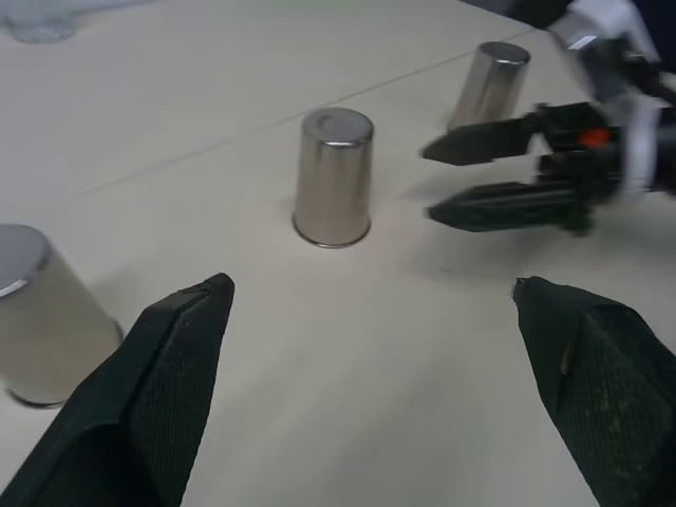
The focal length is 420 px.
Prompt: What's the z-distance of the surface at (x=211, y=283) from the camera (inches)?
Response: 3.7

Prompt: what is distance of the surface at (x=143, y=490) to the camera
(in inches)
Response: 2.4

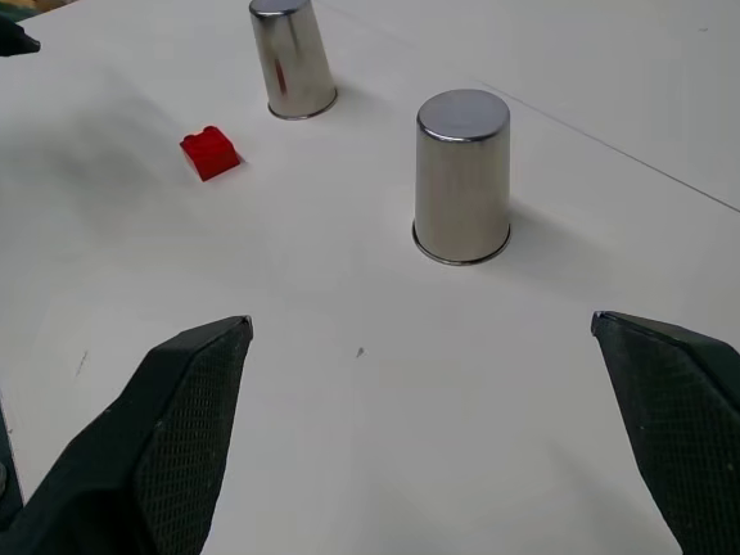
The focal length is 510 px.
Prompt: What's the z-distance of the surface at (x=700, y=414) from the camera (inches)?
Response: 2.7

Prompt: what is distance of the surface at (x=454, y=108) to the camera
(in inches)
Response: 9.6

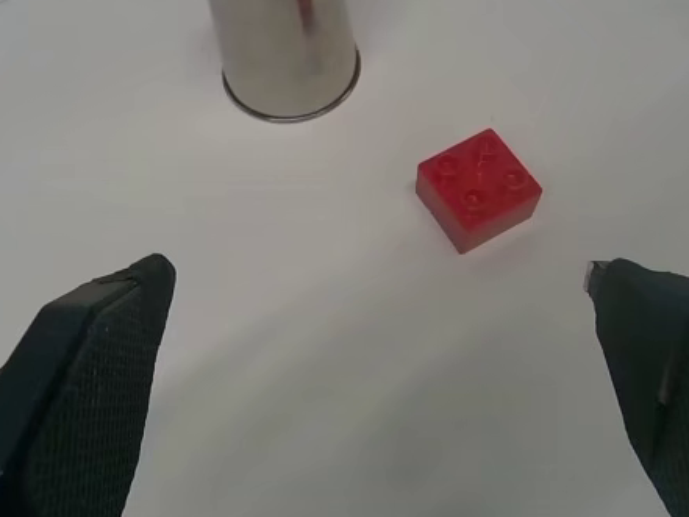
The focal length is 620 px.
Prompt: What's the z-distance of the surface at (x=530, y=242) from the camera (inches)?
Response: 8.4

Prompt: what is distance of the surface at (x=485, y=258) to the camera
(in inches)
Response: 8.4

